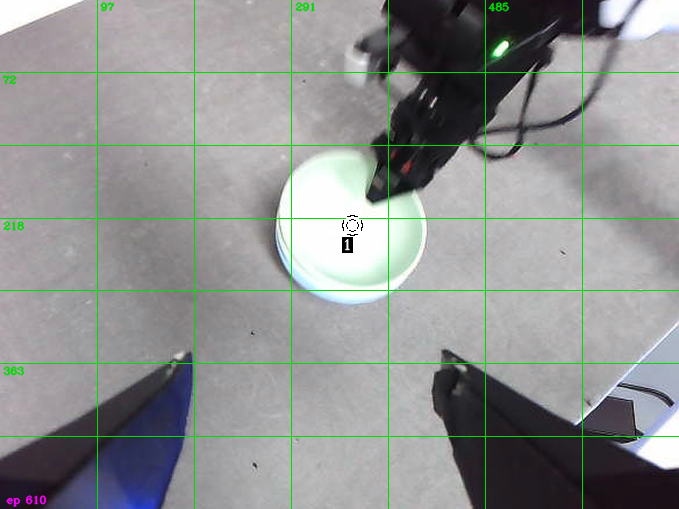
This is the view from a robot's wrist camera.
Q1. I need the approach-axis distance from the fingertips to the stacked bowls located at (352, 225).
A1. 374 millimeters

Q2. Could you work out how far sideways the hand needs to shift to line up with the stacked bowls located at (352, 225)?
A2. 36 millimeters right

